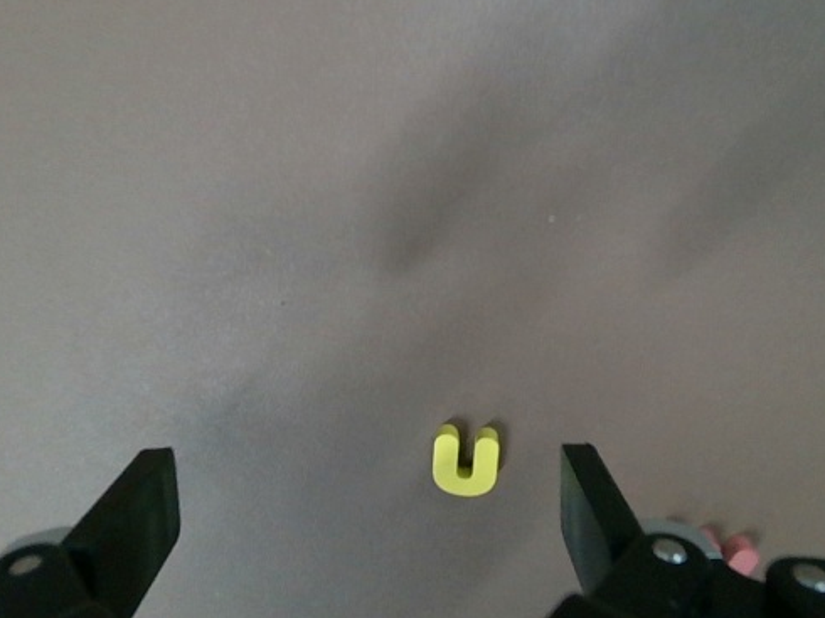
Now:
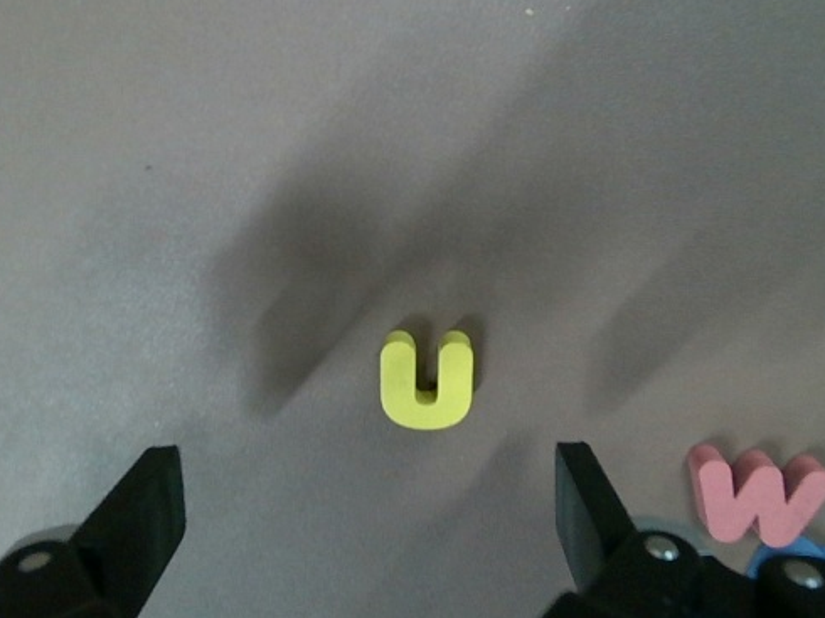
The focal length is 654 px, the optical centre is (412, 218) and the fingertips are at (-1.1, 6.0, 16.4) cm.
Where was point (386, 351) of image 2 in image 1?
[438, 440]
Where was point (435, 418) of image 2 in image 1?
[470, 487]
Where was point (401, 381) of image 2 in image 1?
[447, 461]
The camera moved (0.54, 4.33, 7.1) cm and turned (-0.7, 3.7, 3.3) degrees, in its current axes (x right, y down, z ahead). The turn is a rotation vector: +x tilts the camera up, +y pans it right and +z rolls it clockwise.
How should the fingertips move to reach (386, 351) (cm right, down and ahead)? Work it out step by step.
In image 1: (438, 440)
Lens distortion: small
With the camera's turn undone = (438, 440) rotated by (0.7, -3.7, -3.3) degrees = (408, 430)
Disparity in y = 430 − 351 = 79 px
Pixels from centre = 430 − 218 = 212 px
Depth = (focal length × move down − pixels from centre × move ahead) ÷ disparity = (654 × 4.33 − 212 × 7.1) ÷ 79 = (2831.82 − 1505.2) ÷ 79 = 1326.62 ÷ 79 = 16.8 cm
Right of the camera = (x − centre x) × depth ÷ focal length = (386 − 412) × 16.8 ÷ 654 = -0.7 cm
Down from the camera = (y − centre y) × depth ÷ focal length = (351 − 218) × 16.8 ÷ 654 = 3.4 cm
Offset = (right, down, depth) − fingertips = (-0.7, 3.4, 16.8) − (-1.1, 6.0, 16.4) = (0.4, -2.6, 0.4) cm
Between the fingers? no
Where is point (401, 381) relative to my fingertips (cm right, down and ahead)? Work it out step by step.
In image 1: (447, 461)
Lens distortion: small
With the camera's turn undone = (447, 461) rotated by (0.7, -3.7, -3.3) degrees = (418, 450)
Disparity in y = 450 − 381 = 69 px
Pixels from centre = 450 − 218 = 232 px
Depth = (focal length × move down − pixels from centre × move ahead) ÷ disparity = (654 × 4.33 − 232 × 7.1) ÷ 69 = (2831.82 − 1647.2) ÷ 69 = 1184.62 ÷ 69 = 17.2 cm
Right of the camera = (x − centre x) × depth ÷ focal length = (401 − 412) × 17.2 ÷ 654 = -0.3 cm
Down from the camera = (y − centre y) × depth ÷ focal length = (381 − 218) × 17.2 ÷ 654 = 4.3 cm
Offset = (right, down, depth) − fingertips = (-0.3, 4.3, 17.2) − (-1.1, 6.0, 16.4) = (0.8, -1.7, 0.8) cm
Between the fingers? maybe
